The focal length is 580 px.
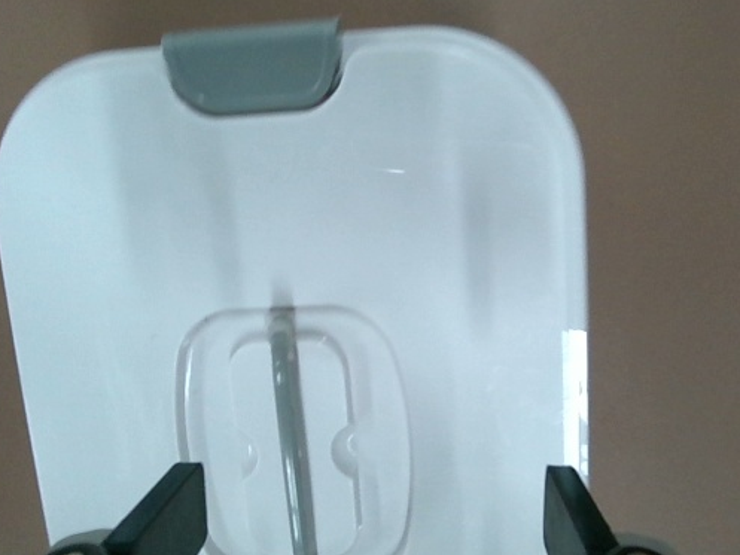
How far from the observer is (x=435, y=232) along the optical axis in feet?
0.709

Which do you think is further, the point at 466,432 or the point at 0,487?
the point at 0,487

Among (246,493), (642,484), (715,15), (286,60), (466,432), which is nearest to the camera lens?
(286,60)

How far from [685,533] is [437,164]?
0.334 m

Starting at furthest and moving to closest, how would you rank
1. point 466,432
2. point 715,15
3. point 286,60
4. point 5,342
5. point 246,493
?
point 5,342
point 715,15
point 246,493
point 466,432
point 286,60

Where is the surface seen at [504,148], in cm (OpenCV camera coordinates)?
(4.9, -4.7, 20.7)

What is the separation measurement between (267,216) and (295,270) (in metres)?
0.023

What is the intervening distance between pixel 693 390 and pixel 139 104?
357 mm

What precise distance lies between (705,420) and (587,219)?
0.512ft

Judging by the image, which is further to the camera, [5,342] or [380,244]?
[5,342]

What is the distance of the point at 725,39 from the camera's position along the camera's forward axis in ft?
1.073

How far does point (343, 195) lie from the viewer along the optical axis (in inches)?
8.59

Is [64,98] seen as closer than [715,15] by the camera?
Yes

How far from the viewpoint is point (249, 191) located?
222 millimetres

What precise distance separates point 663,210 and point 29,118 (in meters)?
0.336

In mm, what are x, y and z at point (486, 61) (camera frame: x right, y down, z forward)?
(42, -78, 206)

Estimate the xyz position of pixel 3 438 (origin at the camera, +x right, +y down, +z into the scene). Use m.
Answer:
(-0.266, 0.117, 0.437)

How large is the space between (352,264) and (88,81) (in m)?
0.120

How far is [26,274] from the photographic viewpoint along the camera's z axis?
0.243 m

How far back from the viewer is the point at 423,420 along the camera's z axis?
234 mm

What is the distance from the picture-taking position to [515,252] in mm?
213

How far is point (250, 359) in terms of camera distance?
0.242 m

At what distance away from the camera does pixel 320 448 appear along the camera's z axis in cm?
24.4
